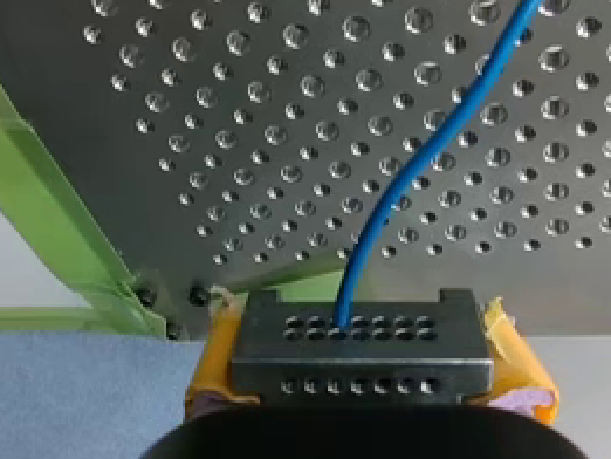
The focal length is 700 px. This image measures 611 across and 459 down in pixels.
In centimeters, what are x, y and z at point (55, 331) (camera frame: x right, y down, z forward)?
(-14.6, 6.0, 42.3)

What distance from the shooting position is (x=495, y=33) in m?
0.22

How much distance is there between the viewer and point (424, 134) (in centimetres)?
25.4

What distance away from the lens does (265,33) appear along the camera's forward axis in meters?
0.23

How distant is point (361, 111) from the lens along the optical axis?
251 mm

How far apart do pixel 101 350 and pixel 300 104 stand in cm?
25.1

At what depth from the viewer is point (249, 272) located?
33.6cm

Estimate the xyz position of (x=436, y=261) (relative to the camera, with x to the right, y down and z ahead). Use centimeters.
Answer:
(5.8, 1.4, 30.6)

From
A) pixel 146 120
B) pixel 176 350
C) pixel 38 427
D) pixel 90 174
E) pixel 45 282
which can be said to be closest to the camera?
pixel 146 120

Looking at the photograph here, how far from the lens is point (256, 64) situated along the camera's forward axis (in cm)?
24.4

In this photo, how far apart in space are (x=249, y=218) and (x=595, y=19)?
0.523 feet

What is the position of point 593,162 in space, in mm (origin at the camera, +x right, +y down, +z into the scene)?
(104, -24, 251)

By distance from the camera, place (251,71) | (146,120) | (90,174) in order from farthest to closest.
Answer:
(90,174)
(146,120)
(251,71)

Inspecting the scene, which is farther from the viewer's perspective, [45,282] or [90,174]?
[45,282]

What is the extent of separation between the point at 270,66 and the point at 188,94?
1.38 inches

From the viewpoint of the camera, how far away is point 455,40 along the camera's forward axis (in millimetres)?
223

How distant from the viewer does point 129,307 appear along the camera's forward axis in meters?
0.37

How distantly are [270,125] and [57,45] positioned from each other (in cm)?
7.8

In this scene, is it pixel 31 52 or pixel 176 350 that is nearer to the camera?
pixel 31 52

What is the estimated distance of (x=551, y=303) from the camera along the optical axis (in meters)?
0.32

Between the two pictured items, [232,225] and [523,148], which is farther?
[232,225]

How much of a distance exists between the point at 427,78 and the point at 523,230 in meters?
0.08
